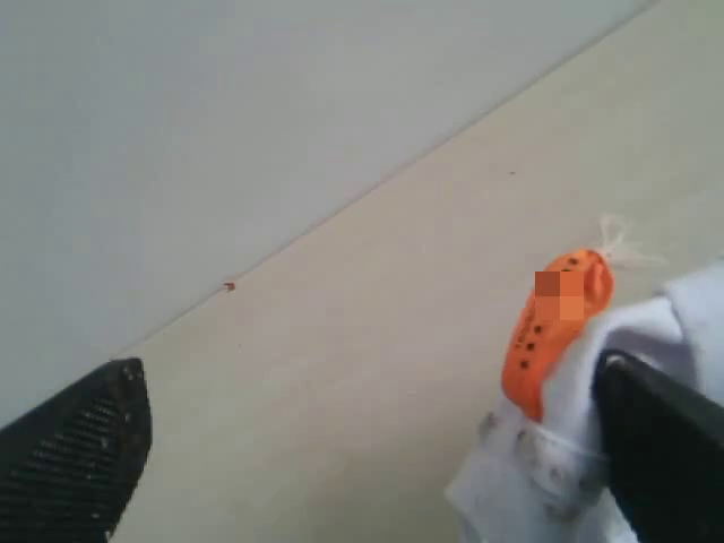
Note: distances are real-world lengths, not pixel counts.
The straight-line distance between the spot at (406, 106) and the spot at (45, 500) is 0.259 m.
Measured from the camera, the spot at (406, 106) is 0.305 m away.
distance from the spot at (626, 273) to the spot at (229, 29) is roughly 0.199 m
